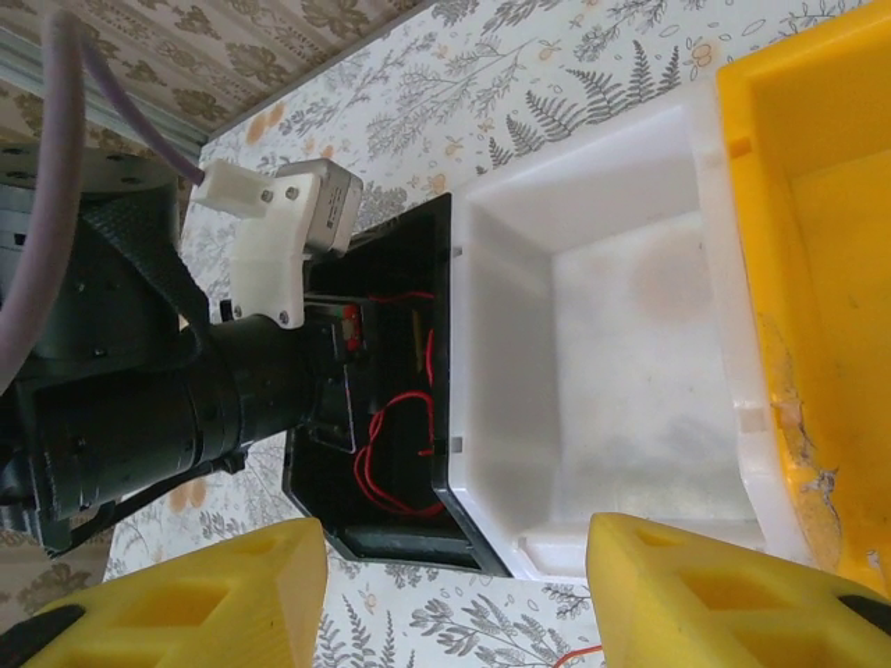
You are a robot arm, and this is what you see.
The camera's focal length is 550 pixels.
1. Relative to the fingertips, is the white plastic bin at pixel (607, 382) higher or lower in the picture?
In the picture, the white plastic bin at pixel (607, 382) appears higher than the fingertips.
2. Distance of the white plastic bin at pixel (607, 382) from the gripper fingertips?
I estimate 7.7 inches.
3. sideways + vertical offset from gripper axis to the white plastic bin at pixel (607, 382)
It's 3.1 inches right and 2.6 inches down in the gripper's frame.
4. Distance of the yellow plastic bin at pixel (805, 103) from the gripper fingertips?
I estimate 8.2 inches.
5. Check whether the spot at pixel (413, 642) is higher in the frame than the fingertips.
No.
